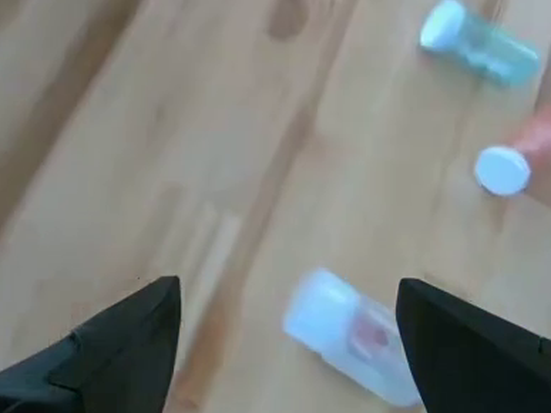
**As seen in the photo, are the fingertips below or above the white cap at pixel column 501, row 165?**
Below

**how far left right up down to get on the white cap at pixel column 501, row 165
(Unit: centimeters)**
11.7cm to the right, 0.1cm up

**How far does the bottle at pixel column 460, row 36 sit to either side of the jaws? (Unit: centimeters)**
9.8cm to the right

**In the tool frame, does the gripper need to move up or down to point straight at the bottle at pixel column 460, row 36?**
Up

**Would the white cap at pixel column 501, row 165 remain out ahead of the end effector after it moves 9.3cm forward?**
Yep

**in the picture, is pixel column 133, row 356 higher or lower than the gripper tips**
Lower

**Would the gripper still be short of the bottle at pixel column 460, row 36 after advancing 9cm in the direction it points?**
Yep

